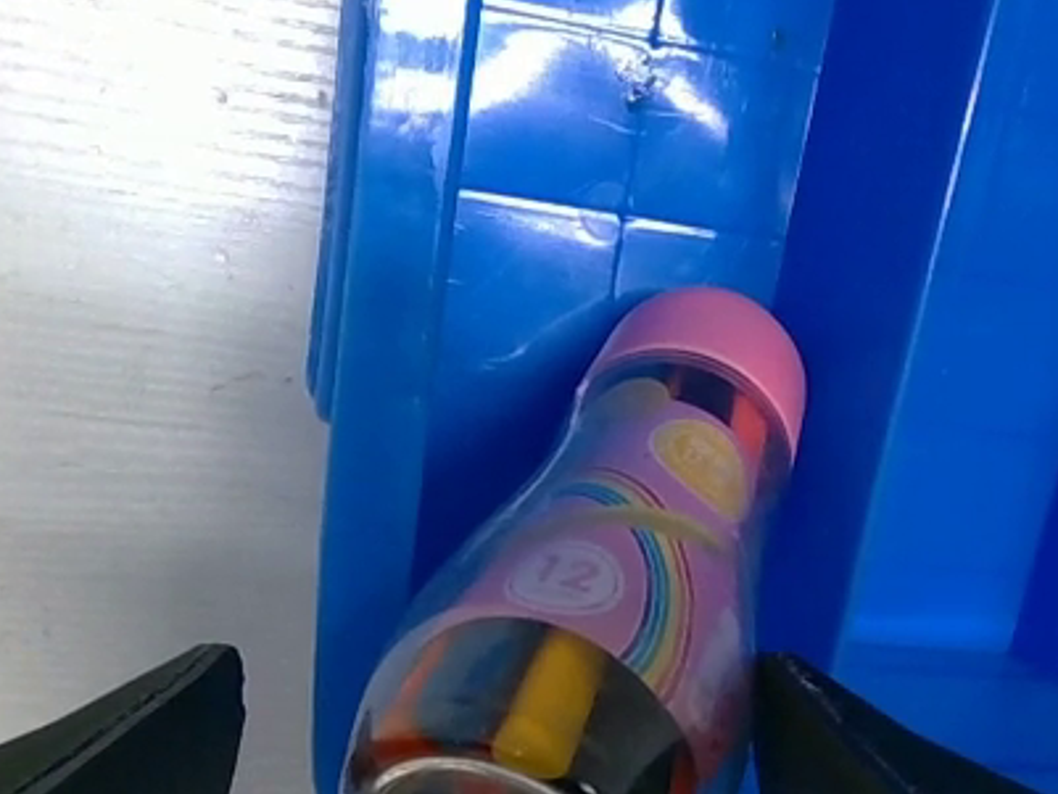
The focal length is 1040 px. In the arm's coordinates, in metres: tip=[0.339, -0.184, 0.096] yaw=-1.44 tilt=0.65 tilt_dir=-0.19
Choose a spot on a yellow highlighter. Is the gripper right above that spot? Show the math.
Yellow highlighter: at (539, 732)
Spot straight below the gripper: (491, 672)
Offset right in the image ~ -0.004 m
Offset up in the image ~ 0.012 m, after correcting for the viewing angle (in raw pixels, the point is below the landing spot)
Image right, in the arm's axes = (cos(yaw), sin(yaw)) = (cos(-1.44), sin(-1.44)) = (0.130, -0.991)
Image up, in the arm's axes = (-sin(yaw), cos(yaw)) = (0.991, 0.130)
Move = offset right * image right + offset up * image up = -0.004 * (0.130, -0.991) + 0.012 * (0.991, 0.130) = (0.011, 0.006) m
New position = tip + move = (0.339, -0.184) + (0.011, 0.006) = (0.350, -0.178) m
Distance to move = sqrt(0.011**2 + 0.006**2) = 0.013 m
Lined up (within 0.02 m)? 0.013 < 0.02, so yes
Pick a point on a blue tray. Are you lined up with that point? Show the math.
Blue tray: at (1043, 170)
Spot straight below the gripper: (491, 672)
Offset right in the image ~ 0.137 m
Offset up in the image ~ 0.076 m
Image right, in the arm's axes = (cos(yaw), sin(yaw)) = (cos(-1.44), sin(-1.44)) = (0.130, -0.991)
Image up, in the arm's axes = (-sin(yaw), cos(yaw)) = (0.991, 0.130)
Move = offset right * image right + offset up * image up = 0.137 * (0.130, -0.991) + 0.076 * (0.991, 0.130) = (0.093, -0.126) m
New position = tip + move = (0.339, -0.184) + (0.093, -0.126) = (0.432, -0.310) m
Distance to move = sqrt(0.093**2 + (-0.126)**2) = 0.157 m
Lined up (within 0.02 m)? 0.157 >= 0.02, so no
